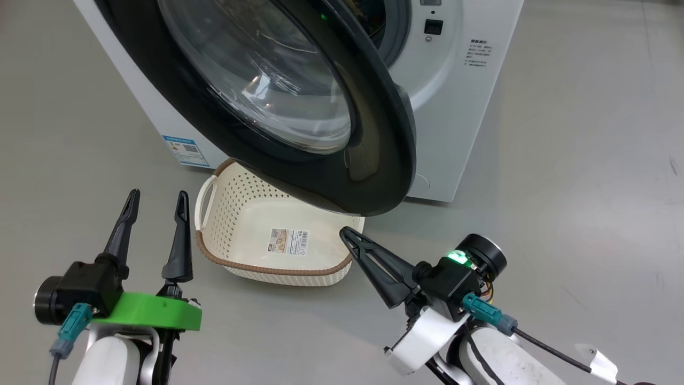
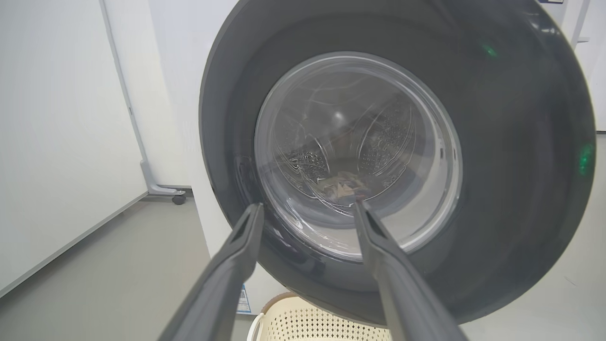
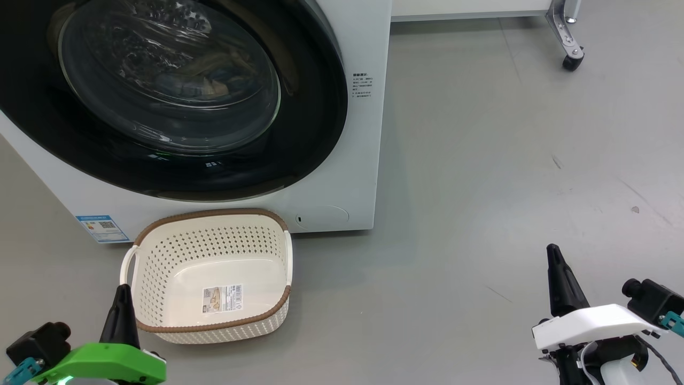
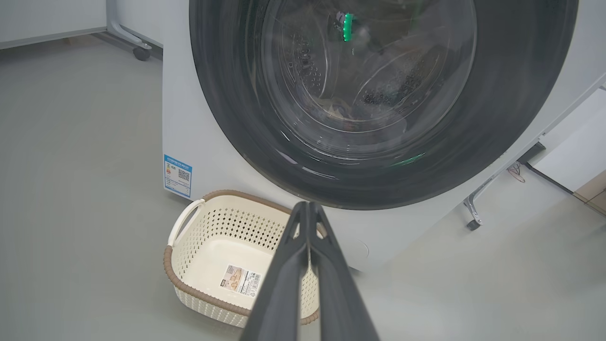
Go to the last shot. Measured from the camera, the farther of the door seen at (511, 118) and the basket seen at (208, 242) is the basket.
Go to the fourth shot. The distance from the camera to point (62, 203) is 41.0 cm.
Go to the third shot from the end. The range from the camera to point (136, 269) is 65.3 cm.
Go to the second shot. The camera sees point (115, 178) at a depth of 95.8 cm.
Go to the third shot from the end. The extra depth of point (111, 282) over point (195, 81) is 25.2 cm.
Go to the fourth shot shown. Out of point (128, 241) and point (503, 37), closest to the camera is point (503, 37).
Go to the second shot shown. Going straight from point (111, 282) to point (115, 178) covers 54.1 cm.
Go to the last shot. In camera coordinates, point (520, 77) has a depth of 27.5 cm.
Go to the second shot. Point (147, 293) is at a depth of 59.2 cm.
